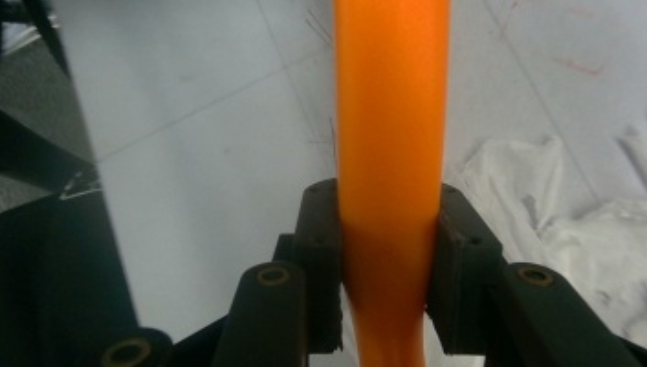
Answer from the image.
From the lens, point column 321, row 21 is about 188 mm away.
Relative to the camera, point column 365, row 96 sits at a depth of 78 mm.
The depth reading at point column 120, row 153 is 200 mm.
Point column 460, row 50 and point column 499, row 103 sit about 29 mm from each other.
